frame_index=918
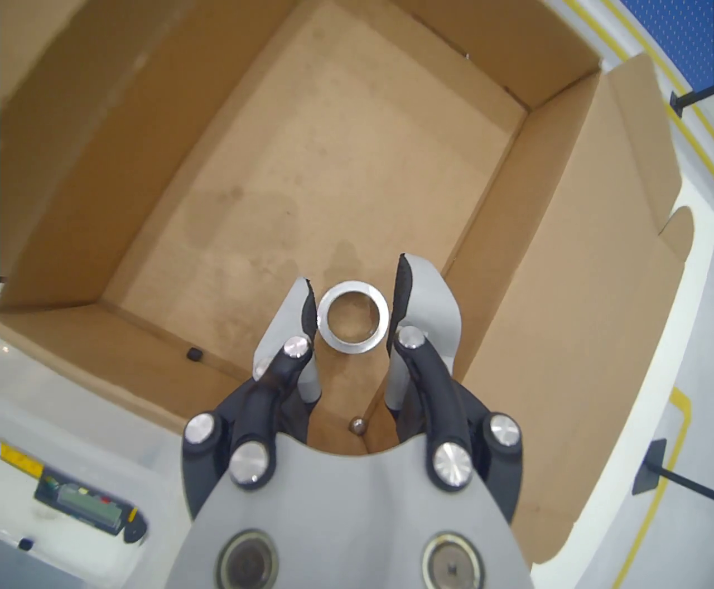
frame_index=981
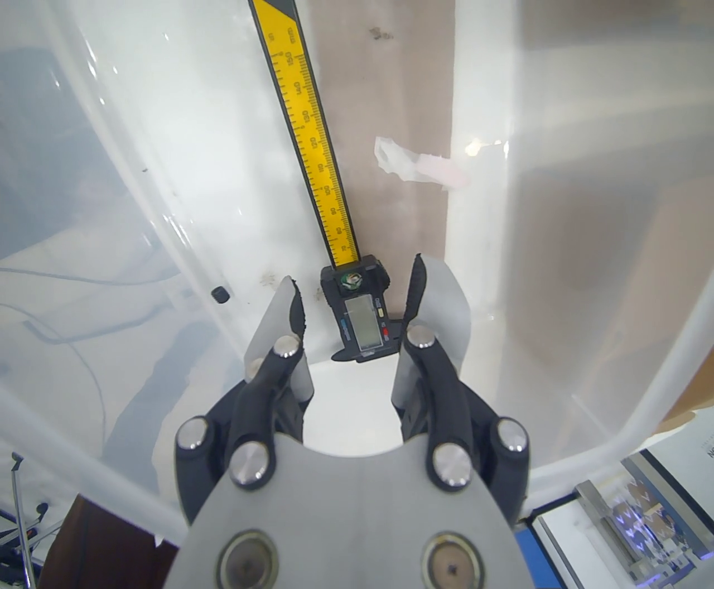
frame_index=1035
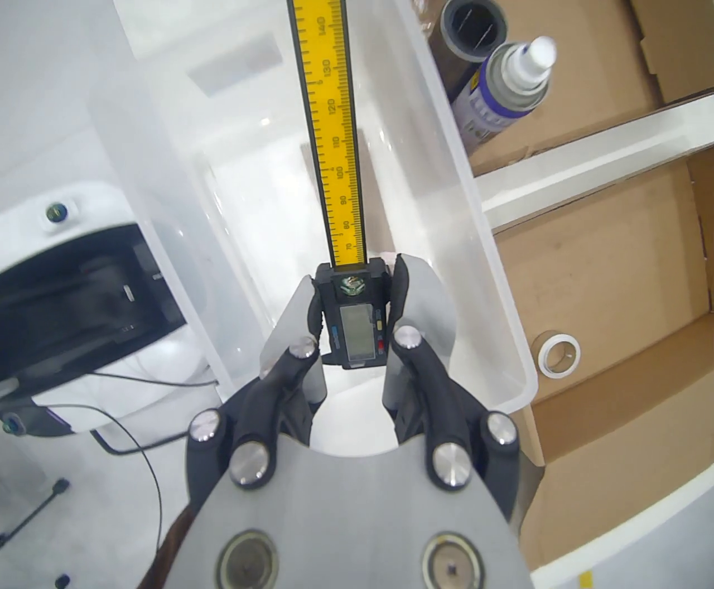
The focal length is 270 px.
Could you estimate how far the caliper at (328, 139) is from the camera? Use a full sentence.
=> The distance between the lens and the caliper at (328, 139) is 9.3 cm.
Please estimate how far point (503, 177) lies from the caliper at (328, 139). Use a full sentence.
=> The real-world distance between point (503, 177) and the caliper at (328, 139) is approximately 23.1 cm.
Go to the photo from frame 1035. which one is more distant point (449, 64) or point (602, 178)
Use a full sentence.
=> Seen from the camera, of point (449, 64) and point (602, 178) the further one is point (602, 178).
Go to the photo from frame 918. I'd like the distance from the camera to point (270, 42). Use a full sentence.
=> Point (270, 42) sits 17.9 cm from the camera.
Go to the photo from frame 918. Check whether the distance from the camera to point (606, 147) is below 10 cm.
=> no
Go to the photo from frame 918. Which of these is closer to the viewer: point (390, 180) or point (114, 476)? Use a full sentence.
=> Of point (390, 180) and point (114, 476), the one in front from the camera's view is point (114, 476).
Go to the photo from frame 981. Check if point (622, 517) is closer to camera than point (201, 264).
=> no
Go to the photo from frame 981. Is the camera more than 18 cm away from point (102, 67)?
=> no
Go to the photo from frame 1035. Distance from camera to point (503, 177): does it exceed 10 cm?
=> yes
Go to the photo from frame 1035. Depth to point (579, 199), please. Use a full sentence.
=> The distance from the camera to point (579, 199) is 26.4 cm.
